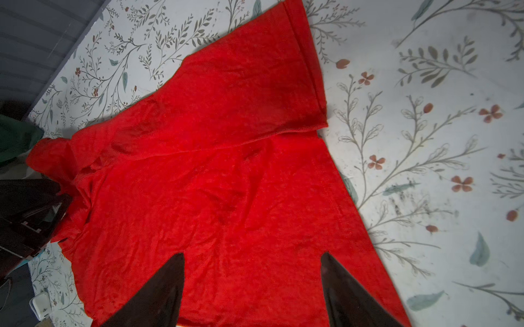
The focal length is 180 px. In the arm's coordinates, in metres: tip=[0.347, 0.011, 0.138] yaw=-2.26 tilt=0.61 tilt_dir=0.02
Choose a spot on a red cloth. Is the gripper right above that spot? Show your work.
Red cloth: pixel (206, 175)
Where the gripper would land: (296, 205)
Offset right in the image ≈ -0.124 m
Offset up in the image ≈ 0.028 m
Image right, in the arm's axes = (cos(yaw), sin(yaw)) = (cos(-2.26), sin(-2.26)) = (-0.636, -0.772)
Image up, in the arm's axes = (-sin(yaw), cos(yaw)) = (0.772, -0.636)
Move = offset right × image right + offset up × image up = -0.124 × (-0.636, -0.772) + 0.028 × (0.772, -0.636) = (0.100, 0.078) m
Goal = tip + move = (0.347, 0.011) + (0.100, 0.078) = (0.447, 0.089) m
Distance to move = √(0.100² + 0.078²) = 0.127 m
Lined up (within 0.02 m)? 0.127 ≥ 0.02, so no
